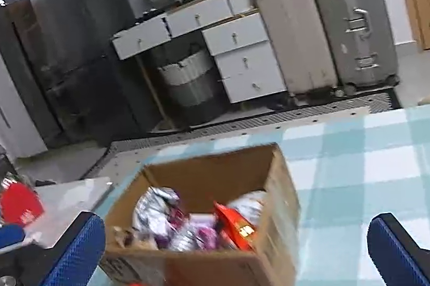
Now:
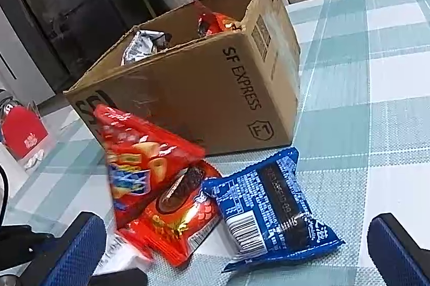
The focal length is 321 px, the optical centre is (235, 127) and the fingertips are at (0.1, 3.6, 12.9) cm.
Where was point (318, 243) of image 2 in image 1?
out of view
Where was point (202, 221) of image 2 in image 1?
out of view
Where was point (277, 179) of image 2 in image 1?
out of view
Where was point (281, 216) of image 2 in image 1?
out of view
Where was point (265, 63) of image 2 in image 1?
[272, 266]
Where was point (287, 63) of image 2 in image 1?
[289, 242]
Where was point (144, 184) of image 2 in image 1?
out of view
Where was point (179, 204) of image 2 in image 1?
out of view
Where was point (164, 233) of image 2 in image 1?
out of view
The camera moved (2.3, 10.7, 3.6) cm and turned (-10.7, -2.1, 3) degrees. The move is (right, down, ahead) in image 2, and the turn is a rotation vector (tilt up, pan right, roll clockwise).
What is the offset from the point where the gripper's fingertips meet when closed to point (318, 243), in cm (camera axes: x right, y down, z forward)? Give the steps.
Same point in image 1: out of view, so can't triangulate
Depth ≈ 15.5 cm
Right of the camera ≈ 4.3 cm
Down from the camera ≈ 6.0 cm
Offset = (right, down, depth) - fingertips = (4.3, 6.0, 15.5) - (0.1, 3.6, 12.9) = (4.2, 2.4, 2.6) cm
Between the fingers? no
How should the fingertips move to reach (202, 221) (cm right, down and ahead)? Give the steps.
Same point in image 1: out of view, so can't triangulate
Depth ≈ 19.6 cm
Right of the camera ≈ -2.1 cm
Down from the camera ≈ 5.9 cm
Offset = (right, down, depth) - fingertips = (-2.1, 5.9, 19.6) - (0.1, 3.6, 12.9) = (-2.2, 2.3, 6.7) cm
Between the fingers? no
